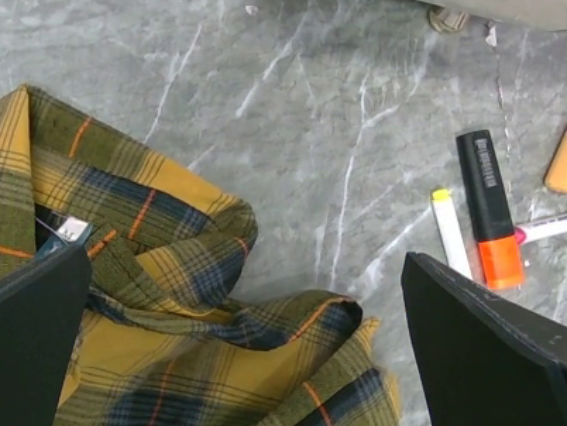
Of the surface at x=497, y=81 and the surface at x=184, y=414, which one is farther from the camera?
The surface at x=497, y=81 is further.
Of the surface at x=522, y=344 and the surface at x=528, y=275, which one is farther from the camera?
The surface at x=528, y=275 is further.
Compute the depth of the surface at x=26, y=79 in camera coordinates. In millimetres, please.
Roughly 291 millimeters from the viewpoint.
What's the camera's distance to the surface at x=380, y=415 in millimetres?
About 312 millimeters from the camera.
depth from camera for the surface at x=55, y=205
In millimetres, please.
Somewhere near 274 millimeters.
